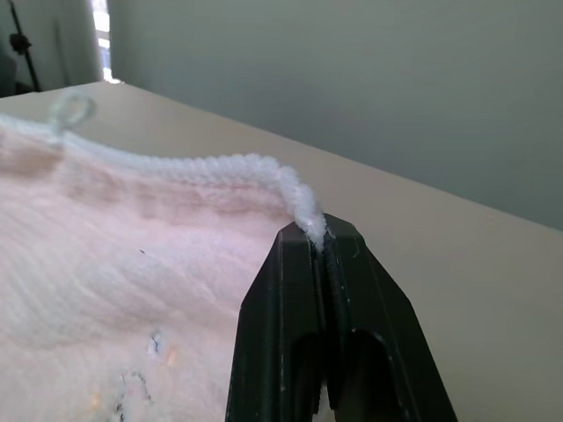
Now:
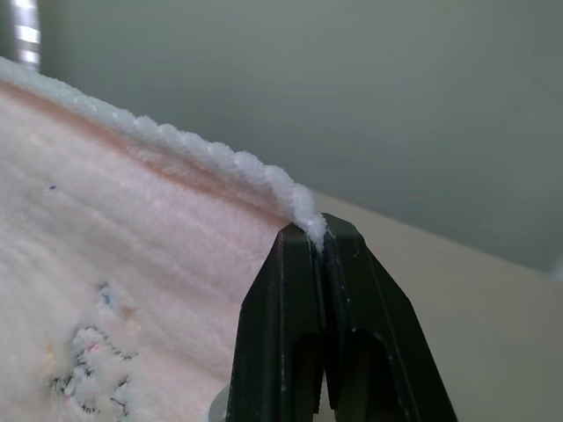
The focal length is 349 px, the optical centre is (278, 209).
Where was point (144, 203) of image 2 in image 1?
hidden
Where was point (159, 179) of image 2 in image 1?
hidden
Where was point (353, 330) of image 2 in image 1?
on the gripper
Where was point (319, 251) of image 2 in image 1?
on the gripper
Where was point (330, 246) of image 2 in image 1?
on the gripper
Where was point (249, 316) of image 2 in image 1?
on the gripper
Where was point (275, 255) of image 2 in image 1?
on the gripper
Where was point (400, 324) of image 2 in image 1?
on the gripper
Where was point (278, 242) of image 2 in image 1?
on the gripper
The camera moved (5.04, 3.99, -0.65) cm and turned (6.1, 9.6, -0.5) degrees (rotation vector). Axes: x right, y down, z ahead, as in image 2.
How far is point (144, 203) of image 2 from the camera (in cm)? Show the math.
In image 1: hidden, so can't triangulate
Depth ~ 12.6 cm
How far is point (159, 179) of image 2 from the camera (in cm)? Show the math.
In image 1: hidden, so can't triangulate
Depth ~ 12.6 cm
